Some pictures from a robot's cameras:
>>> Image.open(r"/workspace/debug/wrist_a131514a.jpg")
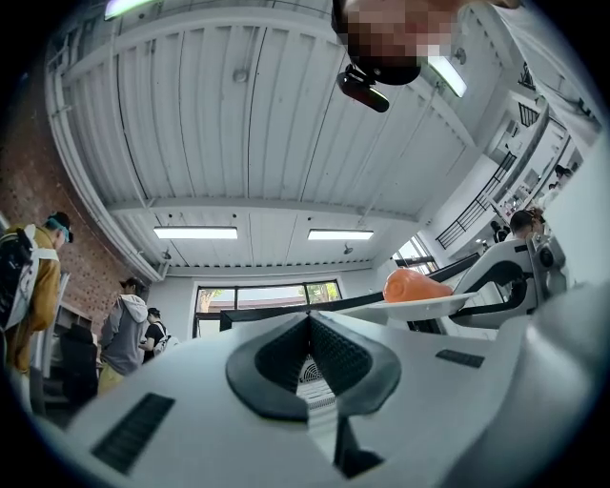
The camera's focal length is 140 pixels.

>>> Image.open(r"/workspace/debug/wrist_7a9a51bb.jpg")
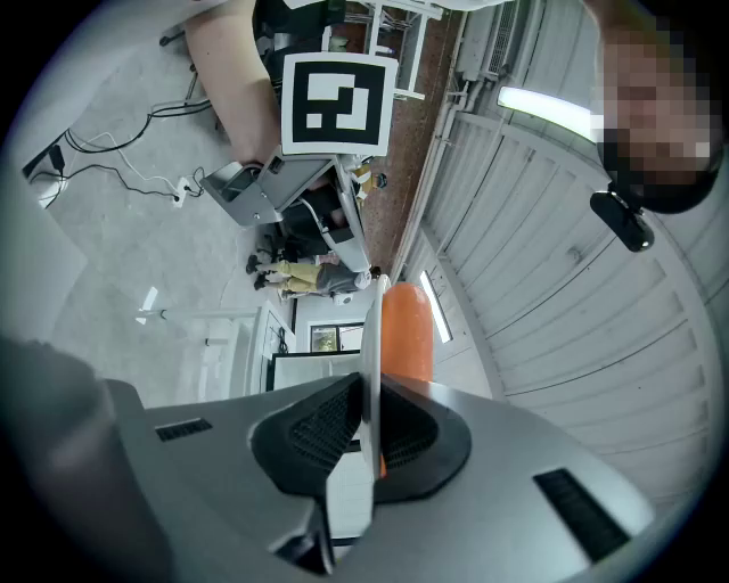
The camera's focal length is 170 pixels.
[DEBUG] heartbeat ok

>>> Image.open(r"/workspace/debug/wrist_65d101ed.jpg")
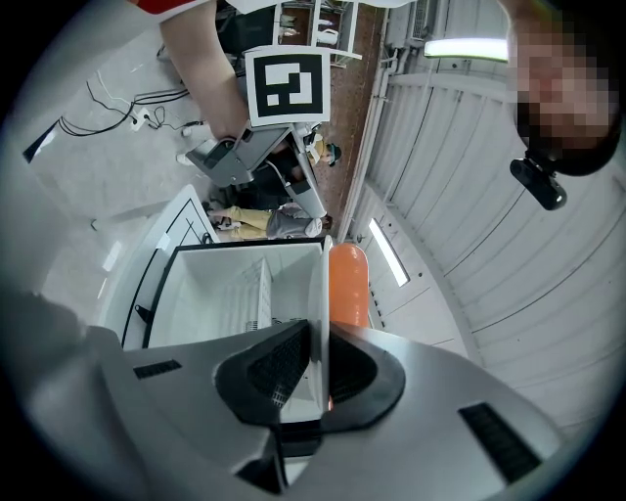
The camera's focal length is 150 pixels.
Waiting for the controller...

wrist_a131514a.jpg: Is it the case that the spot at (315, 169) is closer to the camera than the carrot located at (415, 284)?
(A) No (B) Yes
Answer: (A)
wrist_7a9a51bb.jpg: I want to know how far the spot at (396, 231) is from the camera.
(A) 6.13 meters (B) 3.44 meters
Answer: (B)
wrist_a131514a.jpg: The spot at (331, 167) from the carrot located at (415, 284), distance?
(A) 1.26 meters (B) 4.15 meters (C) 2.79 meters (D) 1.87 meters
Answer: (D)
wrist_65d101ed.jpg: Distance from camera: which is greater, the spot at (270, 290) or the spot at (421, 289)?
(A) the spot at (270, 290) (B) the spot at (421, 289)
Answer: (B)
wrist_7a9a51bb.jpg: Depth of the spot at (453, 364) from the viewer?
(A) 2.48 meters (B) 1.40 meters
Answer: (A)
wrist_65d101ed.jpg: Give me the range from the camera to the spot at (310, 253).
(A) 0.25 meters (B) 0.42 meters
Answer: (B)
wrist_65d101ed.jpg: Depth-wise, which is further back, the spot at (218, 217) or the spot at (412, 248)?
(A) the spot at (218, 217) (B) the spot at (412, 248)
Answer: (A)
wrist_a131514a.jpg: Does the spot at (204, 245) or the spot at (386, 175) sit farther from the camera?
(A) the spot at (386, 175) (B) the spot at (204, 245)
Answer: (B)
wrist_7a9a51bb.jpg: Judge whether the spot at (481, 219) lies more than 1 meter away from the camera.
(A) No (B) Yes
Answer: (B)
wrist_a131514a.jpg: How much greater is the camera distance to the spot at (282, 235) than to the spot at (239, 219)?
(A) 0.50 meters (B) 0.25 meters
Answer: (A)
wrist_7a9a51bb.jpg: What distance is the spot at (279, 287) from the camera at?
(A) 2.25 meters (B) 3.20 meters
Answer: (A)
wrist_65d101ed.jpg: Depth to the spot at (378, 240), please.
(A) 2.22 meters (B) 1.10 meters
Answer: (A)
